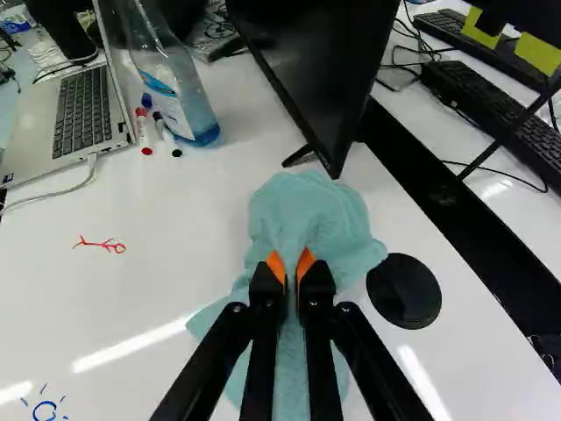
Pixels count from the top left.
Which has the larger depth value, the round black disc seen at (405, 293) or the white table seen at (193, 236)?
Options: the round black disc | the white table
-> the white table
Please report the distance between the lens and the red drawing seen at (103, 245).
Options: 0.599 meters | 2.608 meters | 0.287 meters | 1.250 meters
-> 0.287 meters
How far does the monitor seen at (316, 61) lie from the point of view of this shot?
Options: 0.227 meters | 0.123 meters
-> 0.227 meters
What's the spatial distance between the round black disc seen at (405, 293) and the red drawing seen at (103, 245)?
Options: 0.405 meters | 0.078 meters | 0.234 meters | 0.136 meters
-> 0.405 meters
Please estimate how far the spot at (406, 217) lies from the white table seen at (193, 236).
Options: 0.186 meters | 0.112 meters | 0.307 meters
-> 0.307 meters
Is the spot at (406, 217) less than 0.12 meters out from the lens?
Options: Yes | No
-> No
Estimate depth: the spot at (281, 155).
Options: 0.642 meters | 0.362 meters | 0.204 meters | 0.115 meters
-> 0.362 meters
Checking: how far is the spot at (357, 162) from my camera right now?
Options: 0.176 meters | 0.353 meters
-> 0.353 meters
